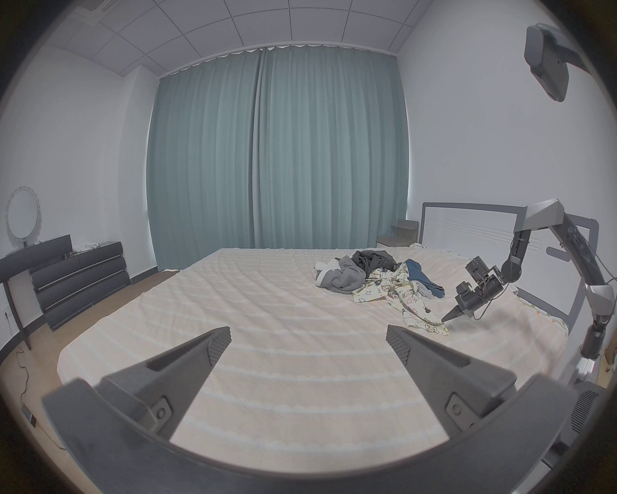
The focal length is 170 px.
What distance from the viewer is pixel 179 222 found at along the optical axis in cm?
173.6

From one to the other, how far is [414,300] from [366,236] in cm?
131.3

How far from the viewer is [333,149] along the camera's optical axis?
156.0 centimetres

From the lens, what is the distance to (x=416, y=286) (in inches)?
22.12

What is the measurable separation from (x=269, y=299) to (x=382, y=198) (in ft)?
5.404

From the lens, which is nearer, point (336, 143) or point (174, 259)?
point (336, 143)

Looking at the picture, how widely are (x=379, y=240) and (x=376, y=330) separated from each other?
153.5 cm

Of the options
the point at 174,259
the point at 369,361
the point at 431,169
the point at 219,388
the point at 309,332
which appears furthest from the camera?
the point at 174,259

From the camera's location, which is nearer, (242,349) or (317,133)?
(242,349)

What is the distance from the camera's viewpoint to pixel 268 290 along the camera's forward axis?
72.0 centimetres

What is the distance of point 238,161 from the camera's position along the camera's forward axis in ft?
5.142

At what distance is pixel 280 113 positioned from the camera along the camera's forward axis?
1.458 m

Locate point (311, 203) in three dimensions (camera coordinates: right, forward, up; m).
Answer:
(0.044, 1.682, 0.439)

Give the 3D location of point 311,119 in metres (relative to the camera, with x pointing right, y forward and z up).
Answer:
(0.045, 1.486, 1.334)

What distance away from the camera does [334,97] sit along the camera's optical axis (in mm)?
1421

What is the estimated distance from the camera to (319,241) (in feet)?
5.805

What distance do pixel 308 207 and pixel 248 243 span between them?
76.3cm

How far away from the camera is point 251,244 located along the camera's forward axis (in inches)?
69.74

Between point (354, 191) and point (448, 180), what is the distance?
902 millimetres

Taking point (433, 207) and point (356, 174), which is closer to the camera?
point (433, 207)

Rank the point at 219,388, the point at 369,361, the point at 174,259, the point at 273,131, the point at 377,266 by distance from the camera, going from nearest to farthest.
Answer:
the point at 219,388 → the point at 369,361 → the point at 377,266 → the point at 273,131 → the point at 174,259

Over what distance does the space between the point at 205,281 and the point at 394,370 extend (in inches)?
34.91

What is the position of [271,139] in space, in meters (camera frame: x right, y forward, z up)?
(-0.376, 1.518, 1.112)
